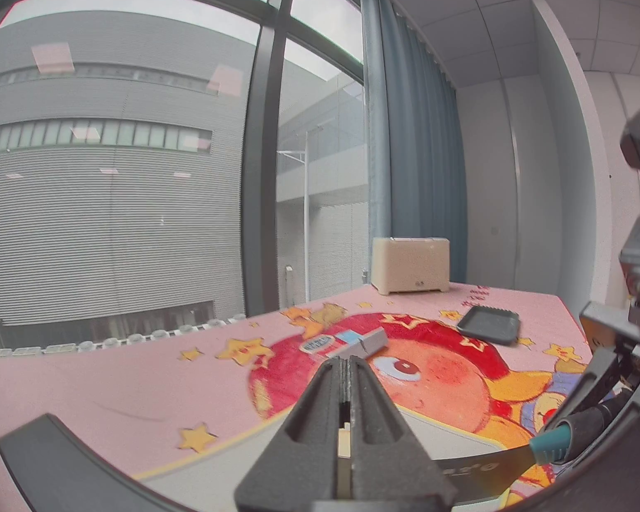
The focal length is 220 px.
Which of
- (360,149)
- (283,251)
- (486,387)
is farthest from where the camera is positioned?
(360,149)

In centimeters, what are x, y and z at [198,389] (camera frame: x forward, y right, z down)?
(21.4, -14.5, 15.5)

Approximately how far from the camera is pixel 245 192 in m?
0.754

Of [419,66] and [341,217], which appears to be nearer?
[341,217]

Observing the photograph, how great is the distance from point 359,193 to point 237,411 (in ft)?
3.691

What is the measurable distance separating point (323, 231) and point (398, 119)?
28.52 inches

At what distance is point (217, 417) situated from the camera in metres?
0.176

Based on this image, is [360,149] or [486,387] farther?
[360,149]

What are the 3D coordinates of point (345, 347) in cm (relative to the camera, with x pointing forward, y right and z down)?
(26.8, 3.2, 11.9)

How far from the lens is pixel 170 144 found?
1.923 ft

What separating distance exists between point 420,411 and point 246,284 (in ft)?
2.377

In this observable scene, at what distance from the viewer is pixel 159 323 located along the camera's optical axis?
61.4 centimetres

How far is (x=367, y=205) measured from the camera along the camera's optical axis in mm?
1183

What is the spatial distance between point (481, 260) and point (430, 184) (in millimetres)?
1234

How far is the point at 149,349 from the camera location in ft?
0.928

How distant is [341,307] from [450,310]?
252 mm

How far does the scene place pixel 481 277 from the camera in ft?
6.337

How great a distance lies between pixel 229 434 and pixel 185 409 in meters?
0.063

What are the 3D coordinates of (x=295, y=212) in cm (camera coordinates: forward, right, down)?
(90.7, -10.4, -18.4)

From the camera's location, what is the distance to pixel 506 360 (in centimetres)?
22.5

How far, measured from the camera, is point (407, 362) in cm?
26.5

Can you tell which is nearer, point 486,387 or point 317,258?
point 486,387

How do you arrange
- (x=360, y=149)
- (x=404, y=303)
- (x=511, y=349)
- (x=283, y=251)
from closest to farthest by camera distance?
(x=511, y=349)
(x=404, y=303)
(x=283, y=251)
(x=360, y=149)
